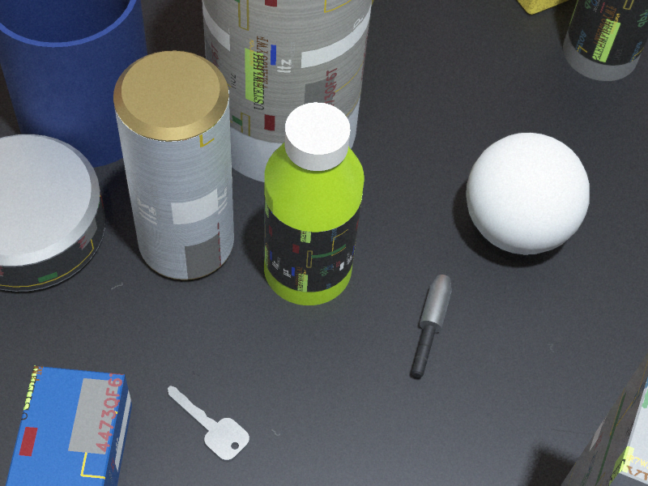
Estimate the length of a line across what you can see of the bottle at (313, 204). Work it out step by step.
True span: about 4.7 cm
Edge pixels: (264, 204), (360, 204)
Span in pixels = 360 - 264 = 96 px
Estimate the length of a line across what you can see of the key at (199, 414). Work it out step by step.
True span: about 5.2 cm
Edge pixels: (169, 387), (241, 452)
Span in pixels = sqrt((241 - 169)^2 + (452 - 387)^2) = 97 px
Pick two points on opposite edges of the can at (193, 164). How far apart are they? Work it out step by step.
True span: about 5.1 cm
Edge pixels: (125, 167), (231, 163)
Span in pixels = sqrt((231 - 125)^2 + (167 - 163)^2) = 106 px
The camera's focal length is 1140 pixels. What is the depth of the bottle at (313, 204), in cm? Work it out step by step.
Depth = focal length * true span / span in pixels = 1140 * 4.7 / 96 = 55.8 cm
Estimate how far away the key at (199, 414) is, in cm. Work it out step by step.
Depth = focal length * true span / span in pixels = 1140 * 5.2 / 97 = 61.1 cm
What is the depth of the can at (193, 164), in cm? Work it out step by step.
Depth = focal length * true span / span in pixels = 1140 * 5.1 / 106 = 54.8 cm
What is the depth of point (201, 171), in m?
0.54
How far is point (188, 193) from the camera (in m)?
0.55
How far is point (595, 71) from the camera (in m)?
0.71
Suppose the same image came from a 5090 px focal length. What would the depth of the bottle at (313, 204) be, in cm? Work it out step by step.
Depth = focal length * true span / span in pixels = 5090 * 4.7 / 96 = 249.2 cm
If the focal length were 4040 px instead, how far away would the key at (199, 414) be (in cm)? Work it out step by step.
Depth = focal length * true span / span in pixels = 4040 * 5.2 / 97 = 216.6 cm
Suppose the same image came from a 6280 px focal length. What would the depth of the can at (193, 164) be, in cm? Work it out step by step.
Depth = focal length * true span / span in pixels = 6280 * 5.1 / 106 = 302.2 cm
